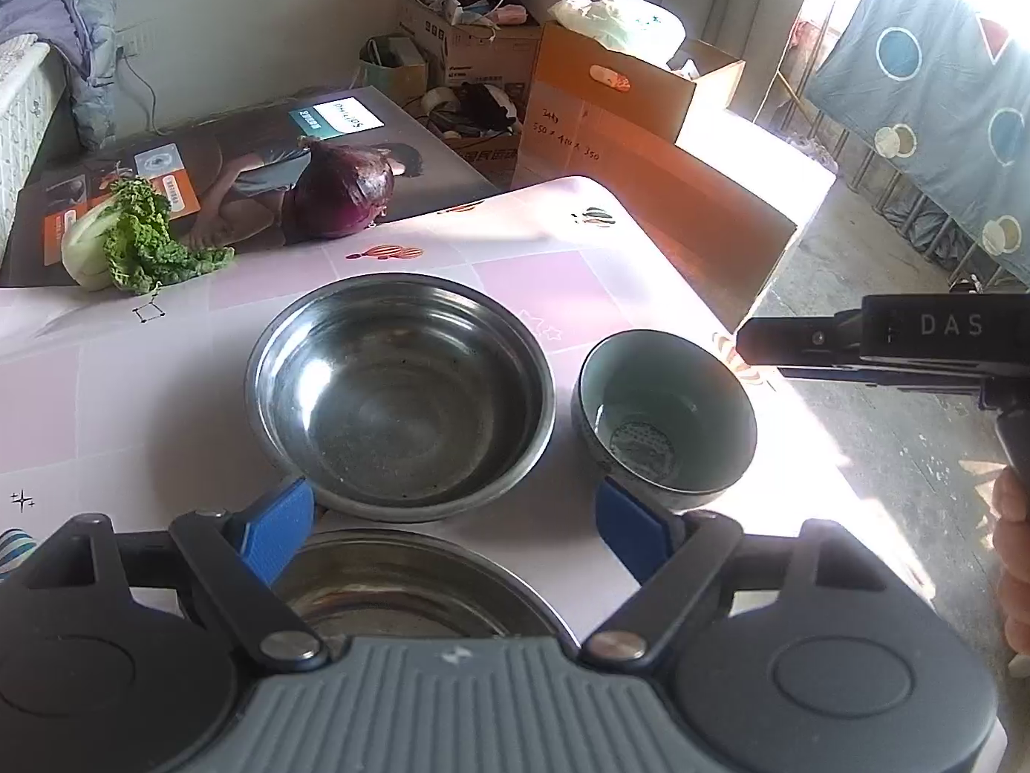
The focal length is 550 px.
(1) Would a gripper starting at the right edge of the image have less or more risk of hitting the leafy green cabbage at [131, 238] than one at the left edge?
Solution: less
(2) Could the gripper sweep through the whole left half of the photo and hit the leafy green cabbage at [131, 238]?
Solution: yes
